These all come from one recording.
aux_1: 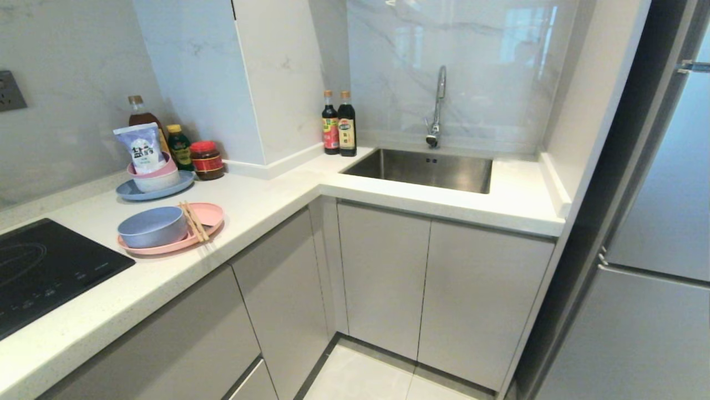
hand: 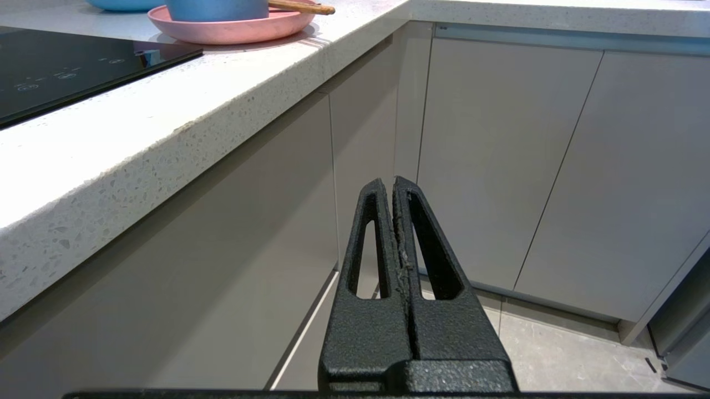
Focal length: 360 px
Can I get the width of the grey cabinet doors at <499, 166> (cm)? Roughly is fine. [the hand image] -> ~31 centimeters
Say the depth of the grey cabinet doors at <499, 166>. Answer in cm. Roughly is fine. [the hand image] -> ~84 centimeters
